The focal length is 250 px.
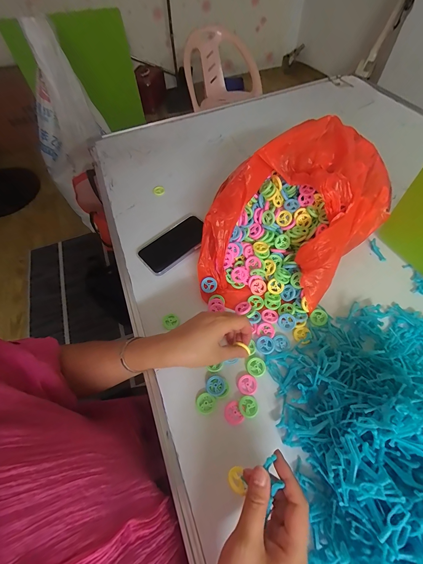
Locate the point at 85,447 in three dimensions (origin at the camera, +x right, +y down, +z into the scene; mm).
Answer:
(-134, 177, 265)

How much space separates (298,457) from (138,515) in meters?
0.207

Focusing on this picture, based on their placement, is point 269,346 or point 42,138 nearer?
point 269,346

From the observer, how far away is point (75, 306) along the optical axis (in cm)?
104.1

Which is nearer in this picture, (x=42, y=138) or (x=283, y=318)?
(x=283, y=318)

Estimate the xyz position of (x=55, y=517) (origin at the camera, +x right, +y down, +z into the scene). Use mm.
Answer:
(-132, 199, 209)

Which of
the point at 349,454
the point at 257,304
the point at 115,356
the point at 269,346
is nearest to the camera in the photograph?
the point at 349,454

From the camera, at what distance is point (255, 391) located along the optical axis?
37.9 cm

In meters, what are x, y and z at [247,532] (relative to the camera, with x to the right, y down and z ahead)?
(0.032, 0.224, 0.221)

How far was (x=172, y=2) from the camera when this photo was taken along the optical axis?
4.642 feet

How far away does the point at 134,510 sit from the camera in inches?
10.56

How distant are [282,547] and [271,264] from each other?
365mm

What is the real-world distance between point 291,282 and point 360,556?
33.9cm

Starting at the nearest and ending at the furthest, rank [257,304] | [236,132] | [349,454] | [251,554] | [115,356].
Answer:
[251,554]
[349,454]
[115,356]
[257,304]
[236,132]

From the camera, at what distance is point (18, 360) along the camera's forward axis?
0.284m

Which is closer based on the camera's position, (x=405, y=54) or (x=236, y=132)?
(x=236, y=132)

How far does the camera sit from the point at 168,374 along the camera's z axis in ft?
1.319

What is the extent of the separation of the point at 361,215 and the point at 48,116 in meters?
1.512

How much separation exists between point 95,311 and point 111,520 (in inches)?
33.54

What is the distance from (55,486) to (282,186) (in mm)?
516

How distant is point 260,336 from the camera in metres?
0.420

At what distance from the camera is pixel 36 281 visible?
115.9 centimetres

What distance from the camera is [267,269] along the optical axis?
0.464m
